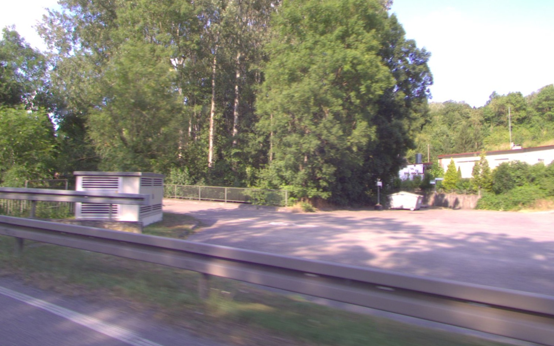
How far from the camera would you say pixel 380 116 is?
27.8 metres

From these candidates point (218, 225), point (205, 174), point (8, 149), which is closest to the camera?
point (218, 225)

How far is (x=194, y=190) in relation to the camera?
2792cm

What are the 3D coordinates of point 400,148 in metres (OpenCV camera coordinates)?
(9.80, -1.88, 28.19)

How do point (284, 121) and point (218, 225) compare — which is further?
point (284, 121)

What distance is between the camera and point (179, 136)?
48.2ft

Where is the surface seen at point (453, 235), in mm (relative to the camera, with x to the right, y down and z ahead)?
(6660, 2263, 13418)

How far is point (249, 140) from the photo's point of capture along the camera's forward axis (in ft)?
104

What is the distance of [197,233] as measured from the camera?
12427mm

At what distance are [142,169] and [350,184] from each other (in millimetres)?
16224

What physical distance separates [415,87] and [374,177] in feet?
27.0

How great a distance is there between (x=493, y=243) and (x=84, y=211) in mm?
13520

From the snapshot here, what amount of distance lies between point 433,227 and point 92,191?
13.4 meters

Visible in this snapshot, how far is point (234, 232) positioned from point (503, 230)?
11.4 meters

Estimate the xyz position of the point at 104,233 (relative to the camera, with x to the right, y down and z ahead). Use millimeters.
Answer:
(-4443, 1490, 9432)

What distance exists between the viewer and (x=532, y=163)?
48574mm

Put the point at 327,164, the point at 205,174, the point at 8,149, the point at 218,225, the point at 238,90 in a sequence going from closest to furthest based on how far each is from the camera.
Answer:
the point at 218,225, the point at 8,149, the point at 327,164, the point at 205,174, the point at 238,90

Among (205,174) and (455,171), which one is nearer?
(205,174)

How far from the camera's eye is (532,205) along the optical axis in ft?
118

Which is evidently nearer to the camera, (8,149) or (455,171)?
(8,149)

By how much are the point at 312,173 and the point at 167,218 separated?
10.6 metres

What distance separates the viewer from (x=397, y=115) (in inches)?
1115

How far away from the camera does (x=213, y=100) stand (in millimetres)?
37779
